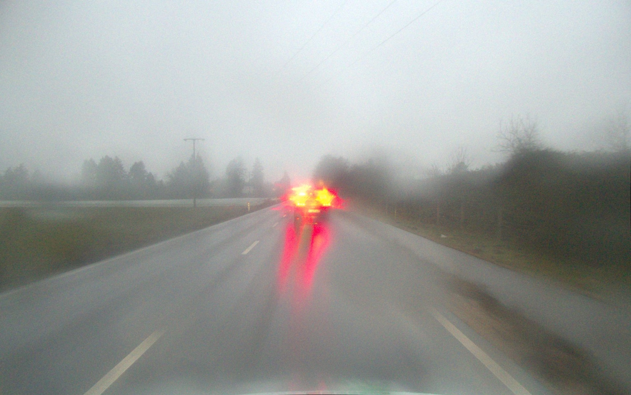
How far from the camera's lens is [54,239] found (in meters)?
35.8

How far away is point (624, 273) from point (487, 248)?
5837 millimetres

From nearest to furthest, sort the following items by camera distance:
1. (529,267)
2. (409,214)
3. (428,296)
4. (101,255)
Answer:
(428,296) → (529,267) → (101,255) → (409,214)

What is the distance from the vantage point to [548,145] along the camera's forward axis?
41.5m

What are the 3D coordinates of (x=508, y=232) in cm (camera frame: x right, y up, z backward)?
(668, -128, -1886)

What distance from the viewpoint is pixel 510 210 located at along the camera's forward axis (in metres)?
19.9

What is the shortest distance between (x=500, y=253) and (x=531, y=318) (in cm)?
894

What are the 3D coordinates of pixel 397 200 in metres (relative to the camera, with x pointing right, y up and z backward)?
(6.84, -0.50, -47.20)

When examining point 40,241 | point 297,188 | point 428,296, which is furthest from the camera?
point 40,241

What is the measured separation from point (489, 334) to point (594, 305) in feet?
11.1

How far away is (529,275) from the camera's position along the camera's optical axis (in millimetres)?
12549

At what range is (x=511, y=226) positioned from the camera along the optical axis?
72.6 ft

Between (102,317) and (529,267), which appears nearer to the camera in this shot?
(102,317)

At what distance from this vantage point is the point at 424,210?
3637 cm

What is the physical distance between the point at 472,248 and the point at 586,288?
7187 mm

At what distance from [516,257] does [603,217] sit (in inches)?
102

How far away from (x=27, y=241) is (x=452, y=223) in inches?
1023

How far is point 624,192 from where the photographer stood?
15090 mm

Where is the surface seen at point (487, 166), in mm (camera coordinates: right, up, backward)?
(16867, 2730, -53632)

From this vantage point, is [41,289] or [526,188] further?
[526,188]

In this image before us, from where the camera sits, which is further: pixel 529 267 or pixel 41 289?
pixel 529 267

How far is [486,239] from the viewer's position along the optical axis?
20740 millimetres

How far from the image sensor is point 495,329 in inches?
266
